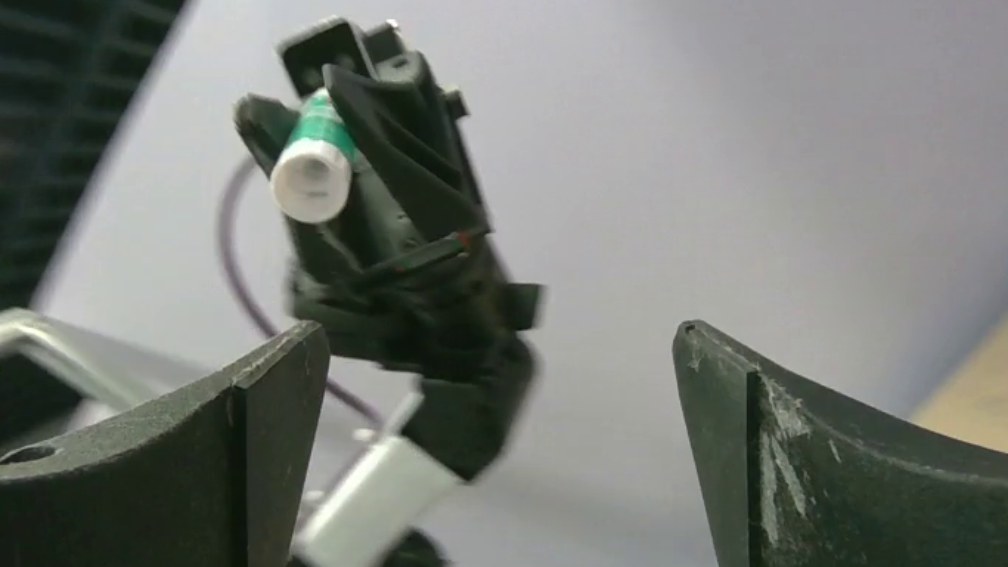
Query: how far away is the glue stick at (x=310, y=174) from the camera in this shot
Result: 169 millimetres
Query: will need to grip the glue stick at (x=310, y=174), how wide is it
Result: 19 millimetres
